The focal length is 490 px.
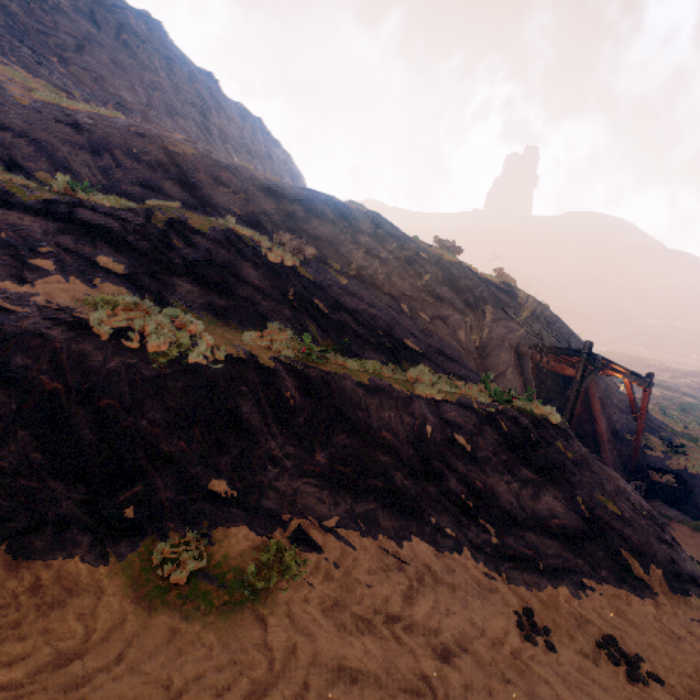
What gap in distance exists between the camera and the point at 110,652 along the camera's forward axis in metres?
3.87

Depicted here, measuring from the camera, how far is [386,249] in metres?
16.5

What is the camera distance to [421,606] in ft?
17.1

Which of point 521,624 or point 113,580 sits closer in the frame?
point 113,580

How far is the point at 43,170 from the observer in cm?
1177

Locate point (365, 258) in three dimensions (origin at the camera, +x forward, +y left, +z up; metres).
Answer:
(15.55, -0.55, 2.94)

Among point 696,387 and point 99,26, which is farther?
point 696,387

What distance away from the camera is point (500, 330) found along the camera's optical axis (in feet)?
54.8

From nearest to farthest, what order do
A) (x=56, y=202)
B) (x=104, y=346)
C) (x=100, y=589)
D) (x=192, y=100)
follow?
(x=100, y=589) < (x=104, y=346) < (x=56, y=202) < (x=192, y=100)

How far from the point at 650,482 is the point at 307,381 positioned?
14.9 m

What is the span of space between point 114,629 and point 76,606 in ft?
1.24

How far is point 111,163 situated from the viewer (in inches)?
517

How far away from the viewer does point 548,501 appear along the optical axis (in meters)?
8.05

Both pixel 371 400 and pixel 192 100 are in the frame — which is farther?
pixel 192 100

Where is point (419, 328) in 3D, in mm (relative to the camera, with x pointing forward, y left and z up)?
(13383, -1992, 606)

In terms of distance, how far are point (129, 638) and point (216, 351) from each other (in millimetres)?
3681

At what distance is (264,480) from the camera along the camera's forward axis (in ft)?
20.4

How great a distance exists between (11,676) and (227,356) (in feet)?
14.1

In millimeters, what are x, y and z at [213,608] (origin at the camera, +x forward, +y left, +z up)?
(4521, 1183, -2281)

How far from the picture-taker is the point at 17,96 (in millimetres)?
13948

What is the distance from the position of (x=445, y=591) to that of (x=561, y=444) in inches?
199

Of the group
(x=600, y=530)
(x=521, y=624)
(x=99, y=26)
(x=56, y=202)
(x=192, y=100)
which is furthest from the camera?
(x=192, y=100)

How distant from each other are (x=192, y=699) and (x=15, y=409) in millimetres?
3524
